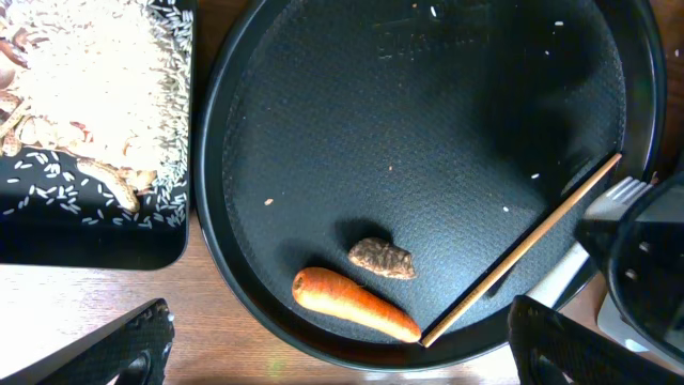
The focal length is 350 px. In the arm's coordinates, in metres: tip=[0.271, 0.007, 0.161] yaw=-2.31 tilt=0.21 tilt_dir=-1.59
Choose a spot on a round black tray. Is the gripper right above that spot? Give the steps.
Round black tray: at (428, 128)
Going straight down, the gripper lands at: (304, 166)
Offset right in the picture ≈ 0.093 m
Offset up in the picture ≈ 0.027 m
Picture right, in the arm's axes = (cos(yaw), sin(yaw)) = (cos(-2.31), sin(-2.31)) = (-0.674, -0.739)
Picture up, in the arm's axes = (-sin(yaw), cos(yaw)) = (0.739, -0.674)
Move = offset right · picture right + offset up · picture up = 0.093 · (-0.674, -0.739) + 0.027 · (0.739, -0.674) = (-0.043, -0.087) m
Target = tip + move = (0.271, 0.007) + (-0.043, -0.087) = (0.228, -0.080) m
Length of the move = √((-0.043)² + (-0.087)²) = 0.097 m
Lined up (within 0.02 m)? 0.097 ≥ 0.02, so no
